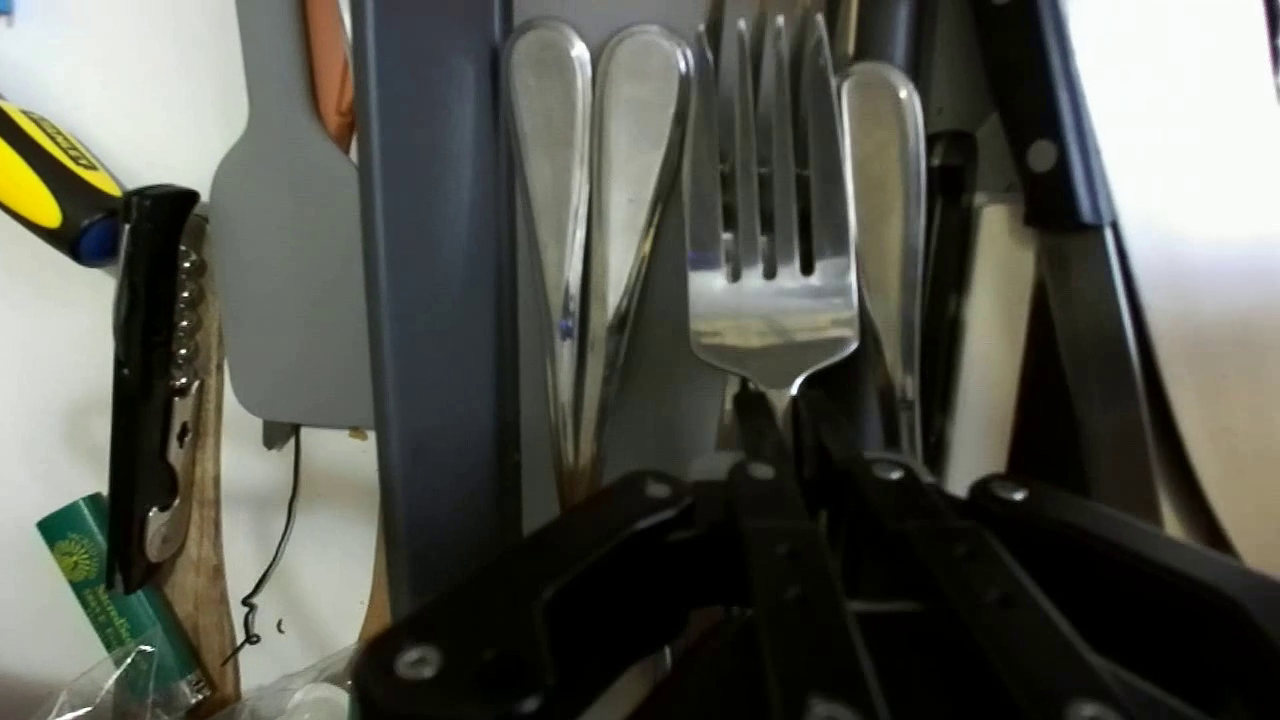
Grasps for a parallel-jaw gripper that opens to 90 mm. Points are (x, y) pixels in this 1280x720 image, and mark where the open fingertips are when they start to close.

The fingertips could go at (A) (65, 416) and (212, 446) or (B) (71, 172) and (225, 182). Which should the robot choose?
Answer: A

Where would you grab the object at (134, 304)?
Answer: [[92, 388], [183, 411]]

